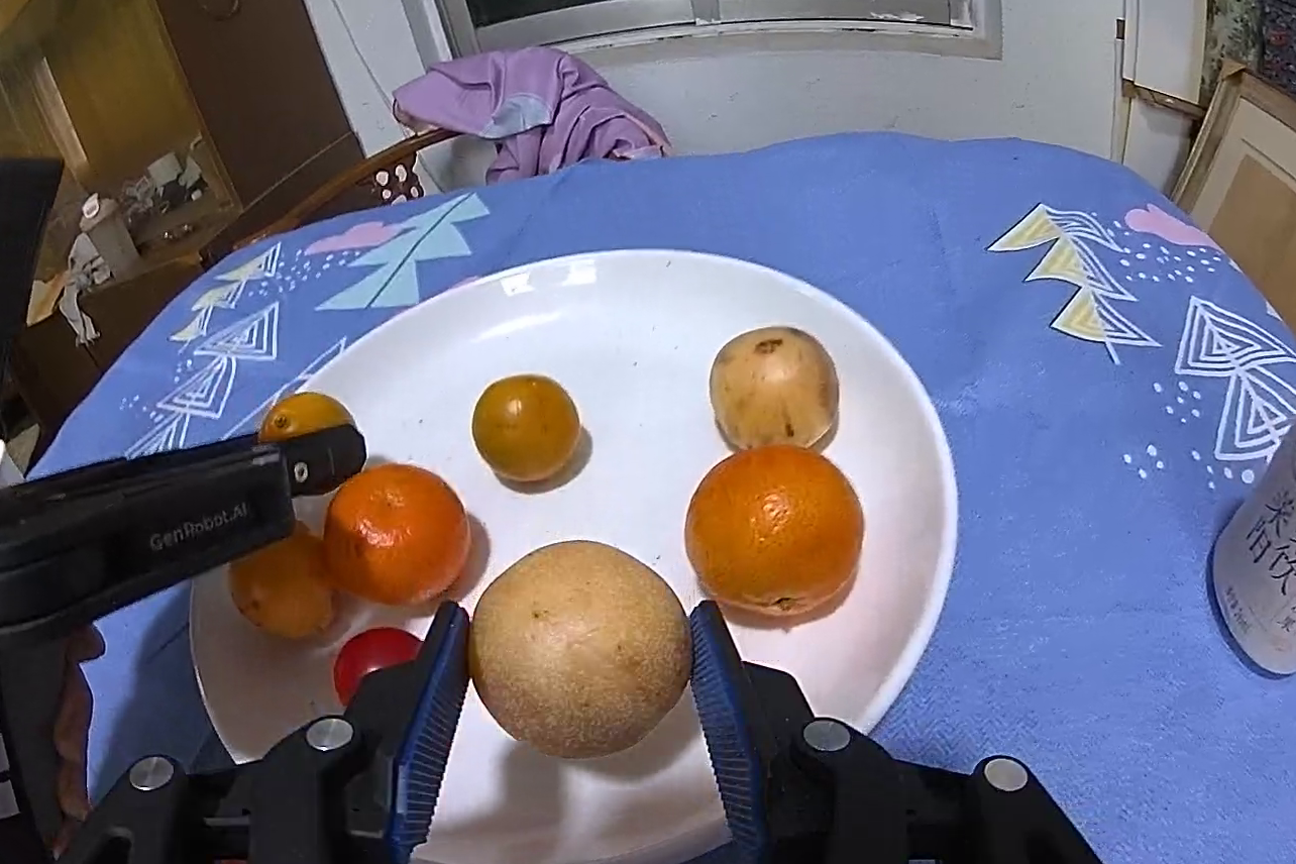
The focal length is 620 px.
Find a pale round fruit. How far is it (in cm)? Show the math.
Location: (579, 635)
Endpoints: (502, 573), (654, 725)
Size in pixels = √((654 − 502)² + (725 − 573)²) = 215 px
Real size ≈ 4.1 cm
Distance = focal length × real size ÷ size in pixels = 620 × 4.1 ÷ 215 = 11.8 cm
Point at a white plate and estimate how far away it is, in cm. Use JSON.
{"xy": [630, 329], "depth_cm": 26.9}
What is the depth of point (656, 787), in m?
0.138
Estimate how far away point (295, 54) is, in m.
0.997
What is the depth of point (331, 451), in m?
0.189
